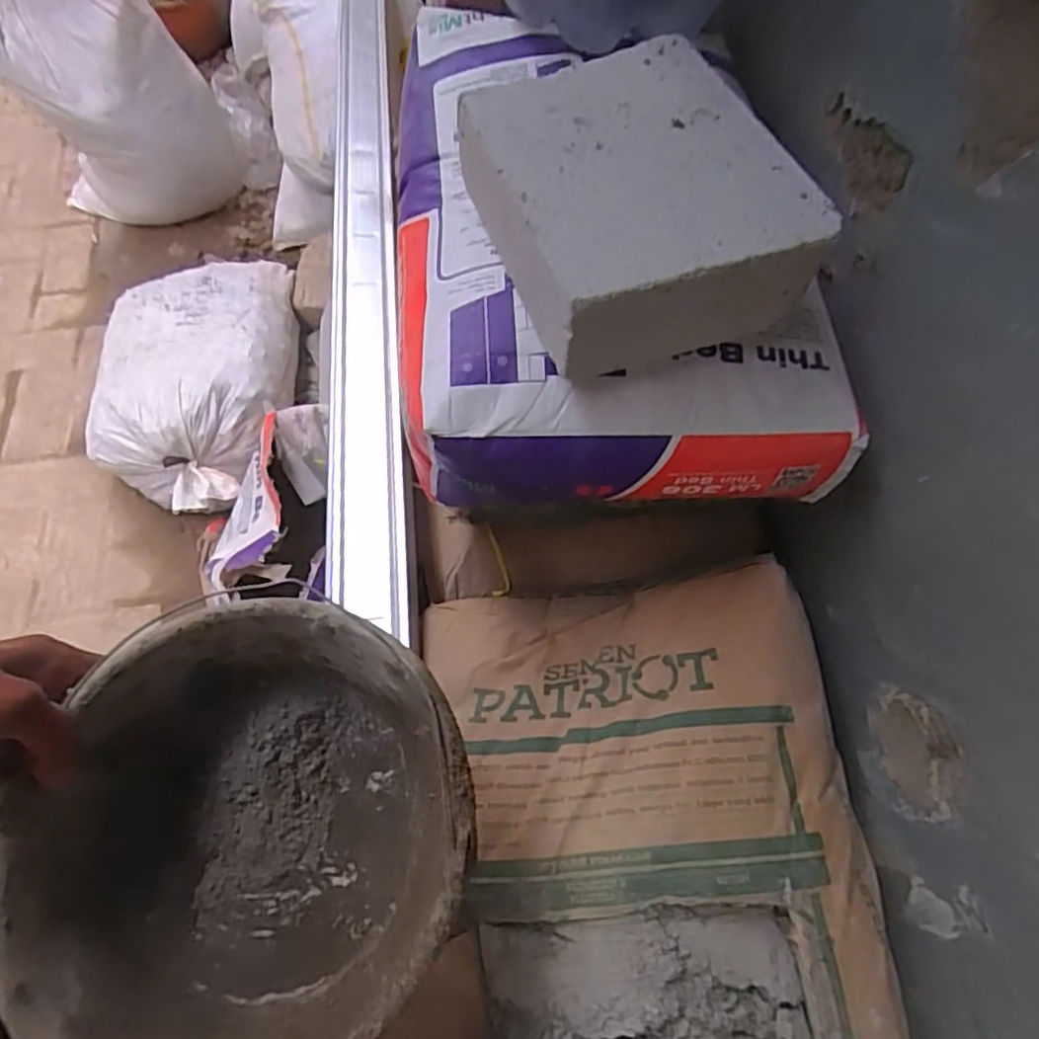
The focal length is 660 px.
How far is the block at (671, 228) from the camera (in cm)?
47.7
